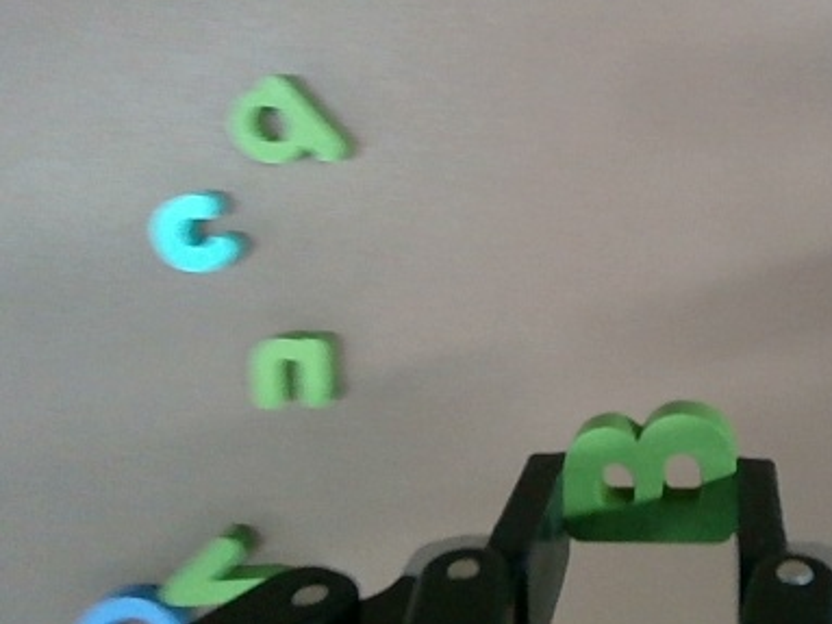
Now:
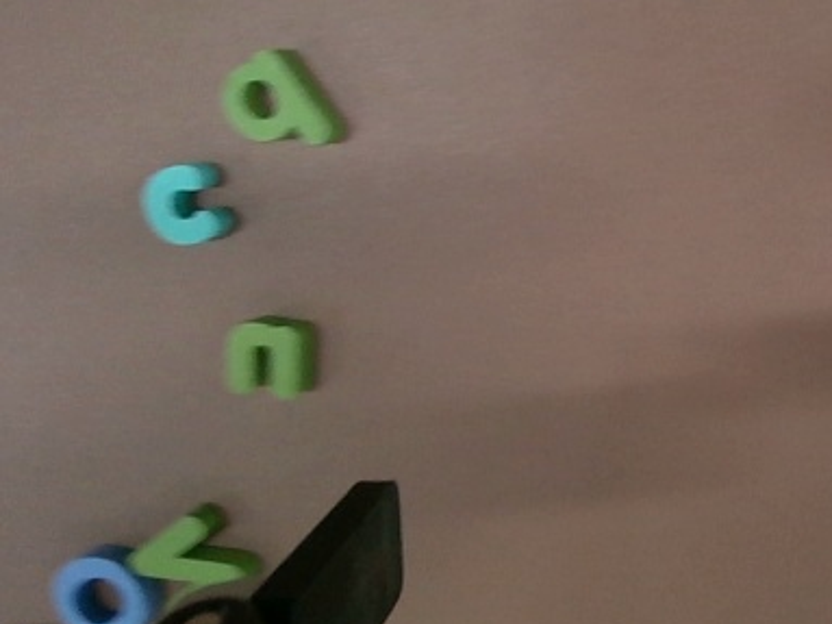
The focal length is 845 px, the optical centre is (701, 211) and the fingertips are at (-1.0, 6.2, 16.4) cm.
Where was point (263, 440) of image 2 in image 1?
[292, 453]
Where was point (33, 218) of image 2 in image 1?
[30, 263]
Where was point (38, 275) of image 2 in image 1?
[38, 320]
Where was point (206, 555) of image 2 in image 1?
[243, 574]
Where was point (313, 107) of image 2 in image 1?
[324, 127]
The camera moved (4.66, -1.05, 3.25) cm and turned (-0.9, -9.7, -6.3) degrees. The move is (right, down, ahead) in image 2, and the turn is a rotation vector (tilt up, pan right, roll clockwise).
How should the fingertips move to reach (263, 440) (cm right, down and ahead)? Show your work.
Match in image 1: (292, 453)
Lens distortion: small
With the camera's turn undone = (292, 453) rotated by (0.9, 9.7, 6.3) degrees = (436, 388)
Disparity in x = 436 - 263 = 173 px
Pixels from centre = 436 - 701 = -265 px
Depth = (focal length × move right - pixels from centre × move ahead) / disparity = (845 × 4.66 - (-265) × 3.25) / 173 = (3937.7 - (-861.25)) / 173 = 4798.95 / 173 = 27.7 cm
Right of the camera ≈ -14.5 cm
Down from the camera ≈ 7.6 cm
From the fingertips = (right, down, depth) - fingertips = (-14.5, 7.6, 27.7) - (-1.0, 6.2, 16.4) = (-13.5, 1.4, 11.3) cm
Between the fingers? no
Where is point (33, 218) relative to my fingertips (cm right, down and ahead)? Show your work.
Match in image 1: (30, 263)
Lens distortion: small
With the camera's turn undone = (30, 263) rotated by (0.9, 9.7, 6.3) degrees = (237, 186)
Disparity in x = 237 - 33 = 204 px
Pixels from centre = 237 - 701 = -464 px
Depth = (focal length × move right - pixels from centre × move ahead) / disparity = (845 × 4.66 - (-464) × 3.25) / 204 = (3937.7 - (-1508)) / 204 = 5445.7 / 204 = 26.7 cm
Right of the camera ≈ -21.4 cm
Down from the camera ≈ 0.2 cm
From the fingertips = (right, down, depth) - fingertips = (-21.4, 0.2, 26.7) - (-1.0, 6.2, 16.4) = (-20.4, -6.0, 10.3) cm
Between the fingers? no
